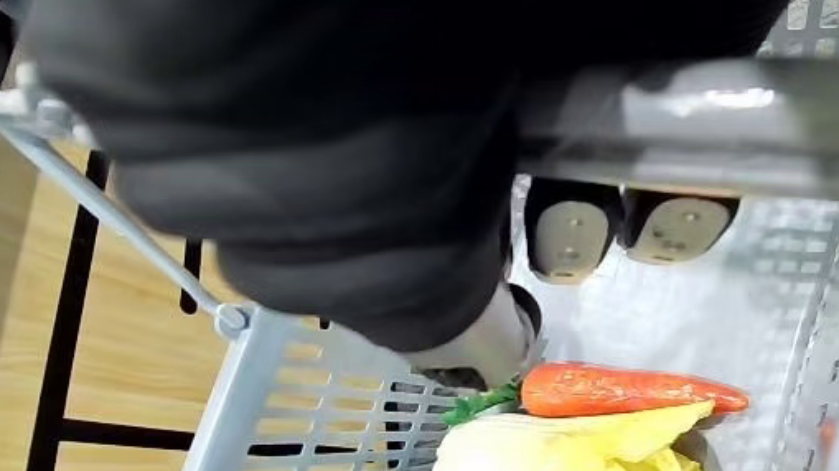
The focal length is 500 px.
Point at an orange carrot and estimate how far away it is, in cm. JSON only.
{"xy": [625, 389], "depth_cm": 30.0}
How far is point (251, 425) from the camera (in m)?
0.285
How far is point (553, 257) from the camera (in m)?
0.102
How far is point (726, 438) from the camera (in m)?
0.311
